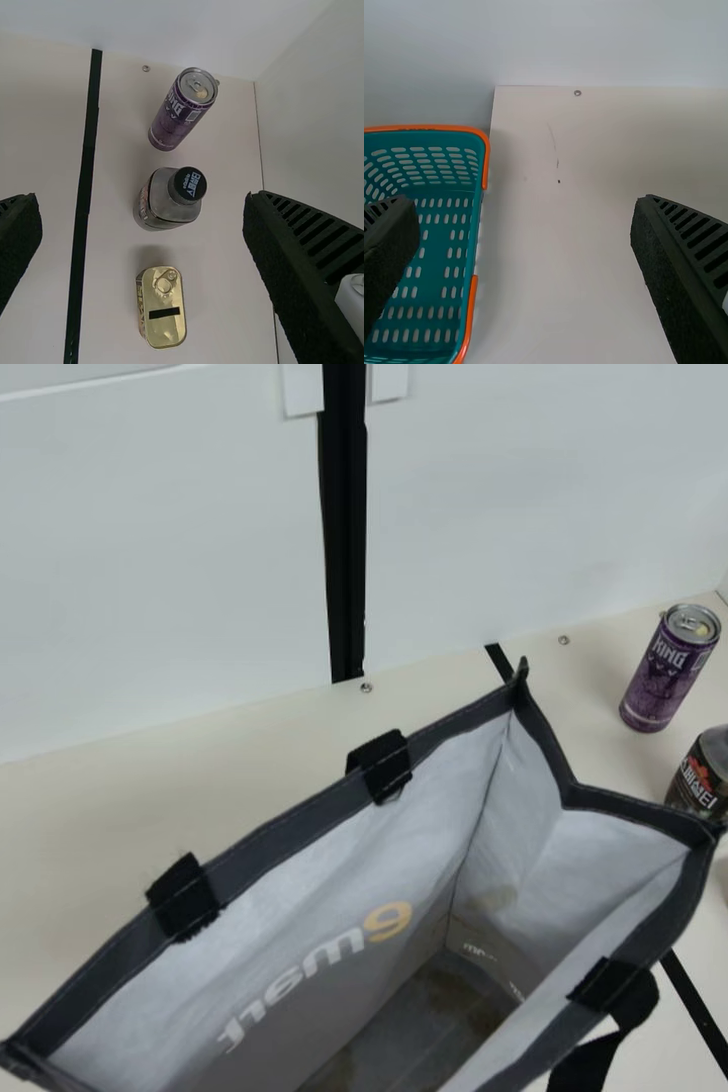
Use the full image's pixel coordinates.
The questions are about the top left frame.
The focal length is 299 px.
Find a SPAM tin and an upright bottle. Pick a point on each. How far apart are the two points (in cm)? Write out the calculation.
SPAM tin: at (164, 308), depth: about 38.7 cm
Upright bottle: at (167, 202), depth: about 33.8 cm
Gap in the image plane: about 14.2 cm
Depth gap = 38.7 - 33.8 = 4.9 cm
Straight-line distance = sqrt(gap in the image plane^2 + depth gap^2) = sqrt(14.2^2 + 4.9^2) = 15.0 cm
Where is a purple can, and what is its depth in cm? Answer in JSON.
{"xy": [182, 109], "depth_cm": 38.2}
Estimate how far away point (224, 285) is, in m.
0.468
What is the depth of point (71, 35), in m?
0.496
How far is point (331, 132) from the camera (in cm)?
41.1
